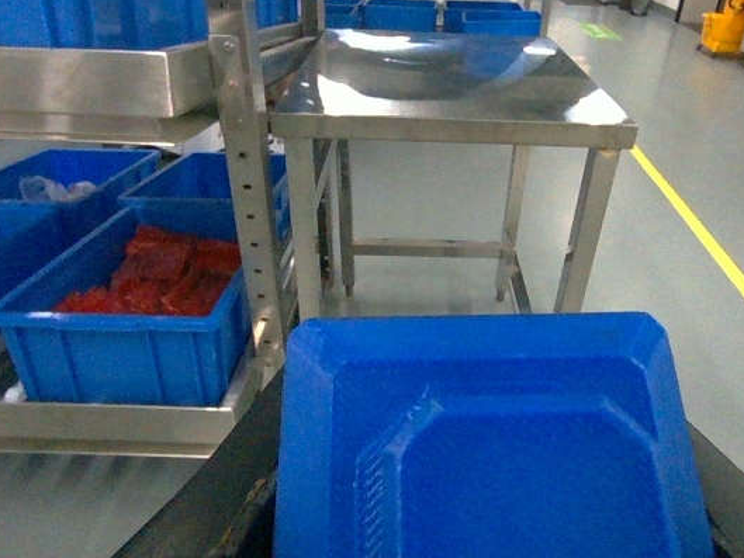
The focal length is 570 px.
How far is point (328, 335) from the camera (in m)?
0.066
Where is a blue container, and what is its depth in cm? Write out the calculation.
Pixel: (445, 437)
Opposite edges: (281, 435), (688, 435)
Size in pixels = 688 − 281 = 407 px
Real size ≈ 4.6 cm
Distance = focal length × real size ÷ size in pixels = 570 × 4.6 ÷ 407 = 6.4 cm
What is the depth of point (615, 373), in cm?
6.4
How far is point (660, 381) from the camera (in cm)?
6.5
